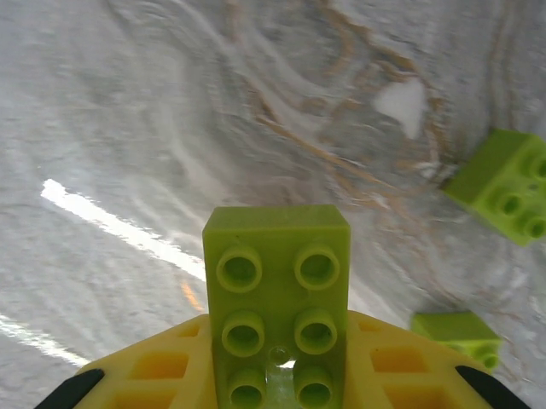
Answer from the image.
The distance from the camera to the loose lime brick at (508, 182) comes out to 11.6 cm.
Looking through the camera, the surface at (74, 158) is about 11.5 cm away.
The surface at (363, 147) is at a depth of 12.6 cm.
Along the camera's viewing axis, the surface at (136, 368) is 7.0 cm out.
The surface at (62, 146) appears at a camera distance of 11.3 cm.
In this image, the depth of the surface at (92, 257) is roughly 12.7 cm.
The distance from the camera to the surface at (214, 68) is 11.1 cm.
